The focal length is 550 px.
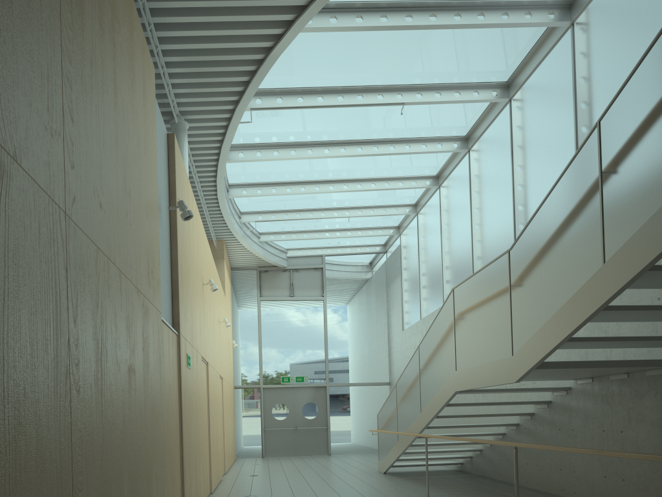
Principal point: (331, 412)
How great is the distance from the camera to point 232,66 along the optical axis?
648cm

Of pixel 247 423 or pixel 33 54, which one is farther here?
pixel 247 423

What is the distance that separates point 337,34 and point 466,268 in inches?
189

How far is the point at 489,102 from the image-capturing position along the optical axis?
29.2ft

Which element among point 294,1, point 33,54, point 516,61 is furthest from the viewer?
point 516,61

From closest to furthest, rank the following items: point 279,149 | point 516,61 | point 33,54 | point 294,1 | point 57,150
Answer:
point 33,54
point 57,150
point 294,1
point 516,61
point 279,149

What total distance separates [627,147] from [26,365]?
3649 millimetres

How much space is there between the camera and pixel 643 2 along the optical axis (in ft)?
18.1

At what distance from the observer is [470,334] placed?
6166 millimetres

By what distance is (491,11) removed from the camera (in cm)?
662

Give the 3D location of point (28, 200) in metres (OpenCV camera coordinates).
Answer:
(-1.10, -0.77, 1.99)

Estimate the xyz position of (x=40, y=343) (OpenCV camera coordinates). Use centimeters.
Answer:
(-109, -26, 206)

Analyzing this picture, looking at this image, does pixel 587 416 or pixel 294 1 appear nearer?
pixel 294 1

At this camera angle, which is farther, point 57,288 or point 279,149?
point 279,149

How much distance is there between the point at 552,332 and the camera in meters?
4.39

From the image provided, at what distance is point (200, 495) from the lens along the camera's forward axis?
23.0 ft

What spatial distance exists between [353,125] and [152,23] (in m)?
4.30

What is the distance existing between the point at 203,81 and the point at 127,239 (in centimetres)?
441

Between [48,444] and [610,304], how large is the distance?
5957 millimetres

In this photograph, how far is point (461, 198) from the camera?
1059 cm

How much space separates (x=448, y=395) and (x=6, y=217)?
18.7ft

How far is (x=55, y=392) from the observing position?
219 centimetres

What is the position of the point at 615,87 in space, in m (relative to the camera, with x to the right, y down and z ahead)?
(3.10, -3.55, 5.99)
